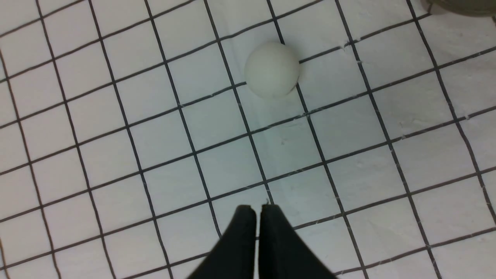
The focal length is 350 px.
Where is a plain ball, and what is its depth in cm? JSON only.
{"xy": [272, 64], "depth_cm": 24.5}
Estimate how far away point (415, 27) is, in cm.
25.6
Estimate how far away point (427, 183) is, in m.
0.249
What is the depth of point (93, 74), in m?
0.297
